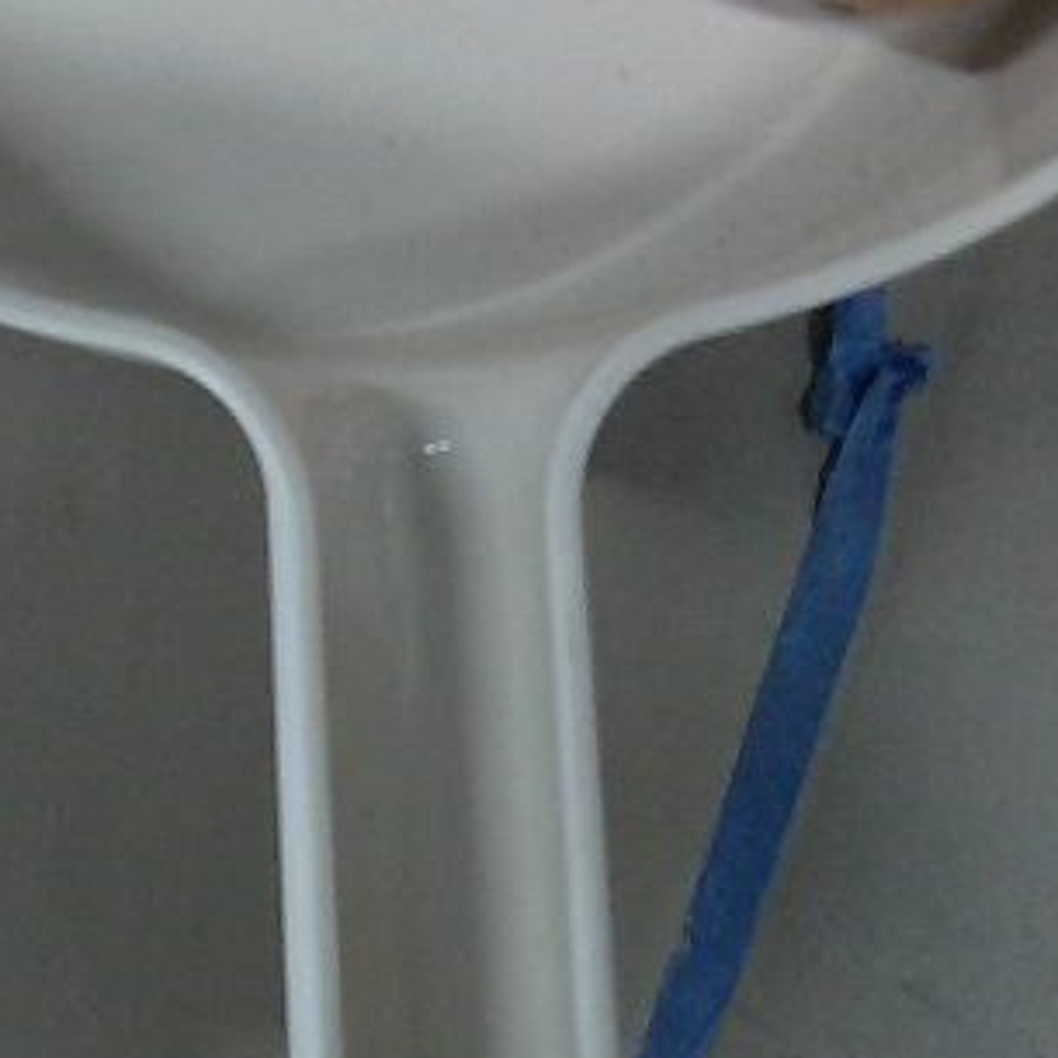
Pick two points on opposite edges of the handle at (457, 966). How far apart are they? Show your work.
Real span ≈ 2.9 cm
Edges: (289, 972), (608, 961)
Span in pixels = √((608 − 289)² + (972 − 961)²) = 319 px
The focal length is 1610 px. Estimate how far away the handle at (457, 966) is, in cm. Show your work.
Depth = focal length × real span ÷ span in pixels = 1610 × 2.9 ÷ 319 = 14.6 cm
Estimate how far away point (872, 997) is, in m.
0.229
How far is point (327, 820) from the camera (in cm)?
15.0
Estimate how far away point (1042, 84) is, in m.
0.194
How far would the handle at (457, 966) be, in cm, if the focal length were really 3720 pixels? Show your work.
Depth = focal length × real span ÷ span in pixels = 3720 × 2.9 ÷ 319 = 33.8 cm
